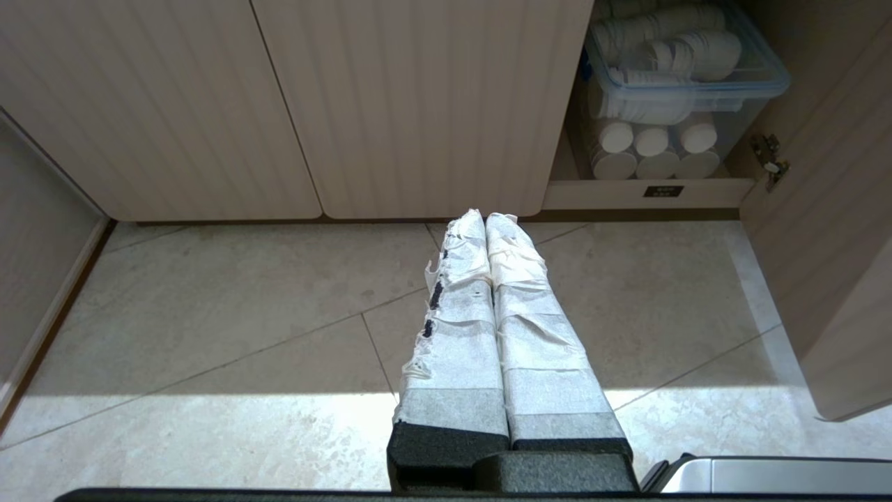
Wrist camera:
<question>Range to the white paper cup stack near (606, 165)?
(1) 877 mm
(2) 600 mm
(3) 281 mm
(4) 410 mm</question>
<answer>1</answer>
